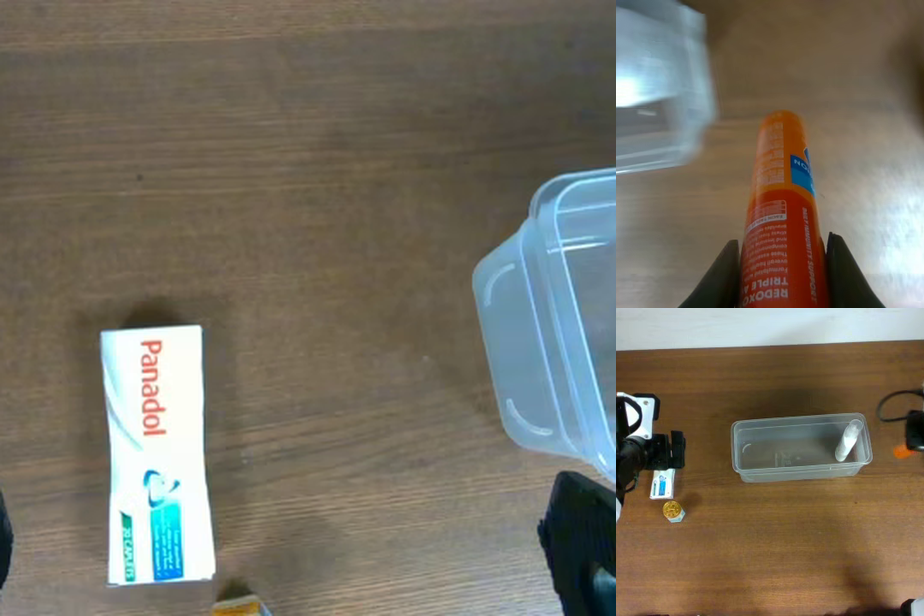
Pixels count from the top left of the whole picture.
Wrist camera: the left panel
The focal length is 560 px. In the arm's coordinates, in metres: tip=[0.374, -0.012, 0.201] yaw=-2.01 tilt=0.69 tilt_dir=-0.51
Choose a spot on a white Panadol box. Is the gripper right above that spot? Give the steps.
White Panadol box: pixel (156, 454)
Where the gripper would land: (254, 460)
Gap right in the picture ≈ -0.048 m
Gap up in the picture ≈ 0.003 m
Picture right, in the arm's axes = (cos(yaw), sin(yaw)) = (cos(-2.01), sin(-2.01)) = (-0.425, -0.905)
Picture up, in the arm's axes = (-sin(yaw), cos(yaw)) = (0.905, -0.425)
Move = gap right × picture right + gap up × picture up = -0.048 × (-0.425, -0.905) + 0.003 × (0.905, -0.425) = (0.023, 0.042) m
Target = tip + move = (0.374, -0.012) + (0.023, 0.042) = (0.397, 0.030) m
Length of the move = √(0.023² + 0.042²) = 0.048 m
Lined up (within 0.02 m)? 0.048 ≥ 0.02, so no
